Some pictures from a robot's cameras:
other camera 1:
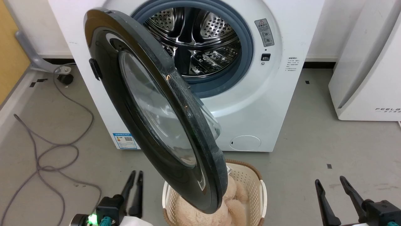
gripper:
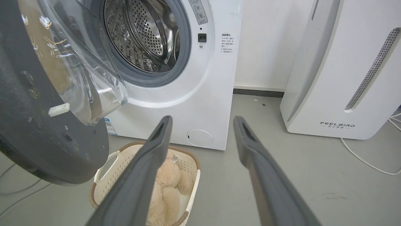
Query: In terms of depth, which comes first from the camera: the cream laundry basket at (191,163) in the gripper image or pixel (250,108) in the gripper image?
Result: cream laundry basket at (191,163) in the gripper image
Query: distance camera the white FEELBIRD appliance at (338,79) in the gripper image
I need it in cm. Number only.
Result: 53.7
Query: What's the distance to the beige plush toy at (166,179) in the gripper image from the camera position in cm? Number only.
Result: 49.7
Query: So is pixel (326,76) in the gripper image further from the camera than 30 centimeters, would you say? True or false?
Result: True
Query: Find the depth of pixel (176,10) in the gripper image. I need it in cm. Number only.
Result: 38.6
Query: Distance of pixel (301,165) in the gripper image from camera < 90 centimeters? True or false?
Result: True
